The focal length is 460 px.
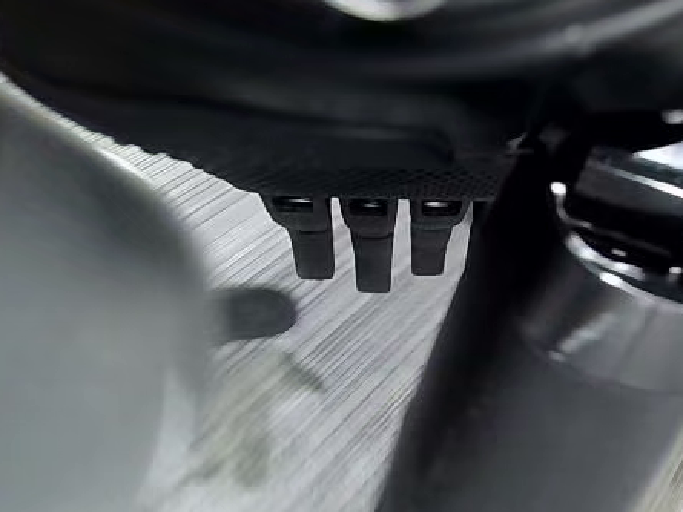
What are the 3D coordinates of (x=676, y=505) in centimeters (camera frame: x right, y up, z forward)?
(57.1, -42.9, 69.5)

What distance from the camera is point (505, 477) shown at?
0.062 m

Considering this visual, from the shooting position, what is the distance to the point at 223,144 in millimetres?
75

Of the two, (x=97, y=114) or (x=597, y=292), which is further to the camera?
(x=97, y=114)

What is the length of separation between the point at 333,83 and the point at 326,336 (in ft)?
1.865

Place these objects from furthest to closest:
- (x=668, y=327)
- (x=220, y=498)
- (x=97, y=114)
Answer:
1. (x=220, y=498)
2. (x=97, y=114)
3. (x=668, y=327)

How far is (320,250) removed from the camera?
16.9cm

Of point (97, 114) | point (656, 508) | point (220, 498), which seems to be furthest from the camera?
point (656, 508)

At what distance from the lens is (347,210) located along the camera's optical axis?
0.436 ft

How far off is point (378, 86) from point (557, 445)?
0.052 metres

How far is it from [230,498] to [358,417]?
0.172m

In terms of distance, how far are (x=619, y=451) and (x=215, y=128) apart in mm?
71

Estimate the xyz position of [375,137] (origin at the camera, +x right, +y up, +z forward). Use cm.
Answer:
(0.5, 1.7, 6.7)

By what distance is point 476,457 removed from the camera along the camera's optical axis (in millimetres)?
63

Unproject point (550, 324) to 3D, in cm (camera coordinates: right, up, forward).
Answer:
(2.6, -0.9, 5.4)

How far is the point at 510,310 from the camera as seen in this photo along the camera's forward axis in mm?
58

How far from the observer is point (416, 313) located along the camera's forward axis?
2.168 feet

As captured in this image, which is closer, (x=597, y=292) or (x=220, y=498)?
(x=597, y=292)

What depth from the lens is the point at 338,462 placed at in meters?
0.590

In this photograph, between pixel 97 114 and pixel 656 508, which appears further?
pixel 656 508

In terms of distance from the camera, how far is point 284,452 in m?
0.572

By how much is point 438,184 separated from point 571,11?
40mm

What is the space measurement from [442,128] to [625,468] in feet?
0.172
